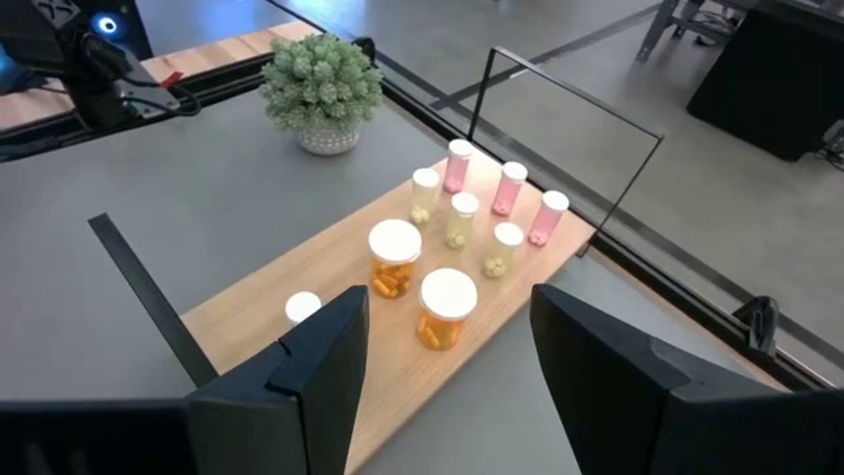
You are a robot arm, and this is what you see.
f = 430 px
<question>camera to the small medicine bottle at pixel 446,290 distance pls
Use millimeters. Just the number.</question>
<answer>338</answer>
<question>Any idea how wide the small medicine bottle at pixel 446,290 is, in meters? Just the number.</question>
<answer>0.039</answer>
